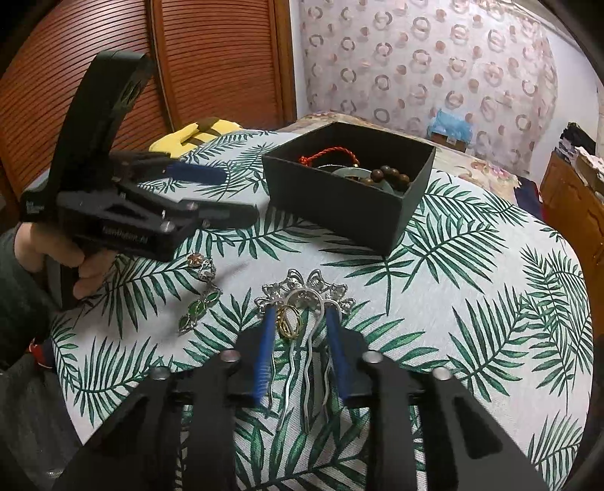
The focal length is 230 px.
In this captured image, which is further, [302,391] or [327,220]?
[327,220]

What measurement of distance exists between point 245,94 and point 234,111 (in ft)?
0.39

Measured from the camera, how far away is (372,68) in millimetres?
1442

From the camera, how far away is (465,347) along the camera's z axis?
117mm

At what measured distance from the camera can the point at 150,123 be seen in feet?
2.20

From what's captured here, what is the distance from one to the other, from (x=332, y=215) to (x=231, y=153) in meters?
0.26

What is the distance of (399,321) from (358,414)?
0.07m

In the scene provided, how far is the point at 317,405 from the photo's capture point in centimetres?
10.8

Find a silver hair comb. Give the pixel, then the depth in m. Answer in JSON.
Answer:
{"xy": [306, 298], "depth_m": 0.150}

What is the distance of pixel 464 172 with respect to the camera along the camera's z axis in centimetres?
85.1

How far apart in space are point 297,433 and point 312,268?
115 millimetres

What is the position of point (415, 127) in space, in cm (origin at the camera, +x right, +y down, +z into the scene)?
(100.0, -110.6, 162.0)

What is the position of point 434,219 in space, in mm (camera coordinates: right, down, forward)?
(132, -35, 201)

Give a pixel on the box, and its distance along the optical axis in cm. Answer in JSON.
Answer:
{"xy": [339, 204], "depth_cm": 17.1}

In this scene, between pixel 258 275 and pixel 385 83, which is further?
pixel 385 83

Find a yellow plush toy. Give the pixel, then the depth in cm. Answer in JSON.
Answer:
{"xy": [196, 132], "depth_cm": 63.3}

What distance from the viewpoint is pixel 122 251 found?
0.09m

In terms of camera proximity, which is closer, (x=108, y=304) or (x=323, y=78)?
(x=108, y=304)

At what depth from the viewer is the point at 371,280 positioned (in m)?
0.16

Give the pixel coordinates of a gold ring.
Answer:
[288, 320]

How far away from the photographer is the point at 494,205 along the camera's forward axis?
0.21 m
